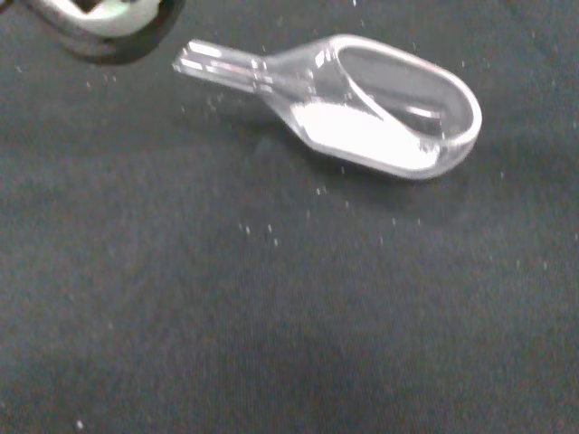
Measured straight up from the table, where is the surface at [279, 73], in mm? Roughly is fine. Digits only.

18

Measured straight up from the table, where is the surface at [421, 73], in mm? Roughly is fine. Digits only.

22

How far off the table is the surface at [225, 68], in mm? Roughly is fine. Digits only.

16

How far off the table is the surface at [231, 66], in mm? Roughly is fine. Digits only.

17

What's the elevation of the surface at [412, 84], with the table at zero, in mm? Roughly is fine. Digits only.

19

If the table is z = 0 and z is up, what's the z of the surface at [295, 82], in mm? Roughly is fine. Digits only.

18

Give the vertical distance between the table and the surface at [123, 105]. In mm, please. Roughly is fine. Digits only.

0

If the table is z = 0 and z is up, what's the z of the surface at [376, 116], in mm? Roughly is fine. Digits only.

17

